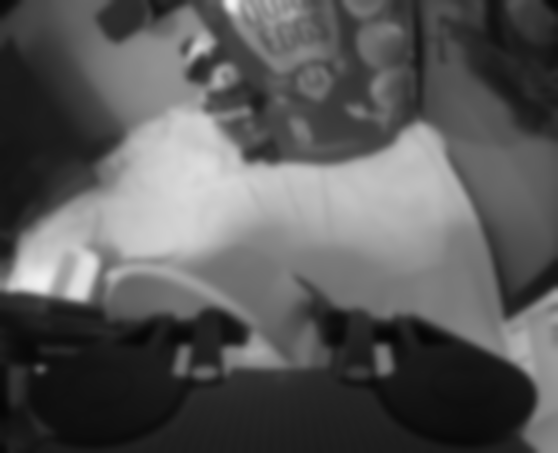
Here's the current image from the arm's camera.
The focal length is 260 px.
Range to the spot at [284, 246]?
337 millimeters.

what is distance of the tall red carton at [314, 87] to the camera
276 millimeters.

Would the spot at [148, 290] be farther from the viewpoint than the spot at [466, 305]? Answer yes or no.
No.

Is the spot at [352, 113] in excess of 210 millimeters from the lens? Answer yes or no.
Yes.

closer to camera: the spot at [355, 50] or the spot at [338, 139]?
The spot at [355, 50].

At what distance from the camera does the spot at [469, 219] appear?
244 millimeters.

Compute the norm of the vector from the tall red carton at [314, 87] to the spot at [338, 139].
93 millimeters.

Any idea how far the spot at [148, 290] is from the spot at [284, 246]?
207 millimeters.

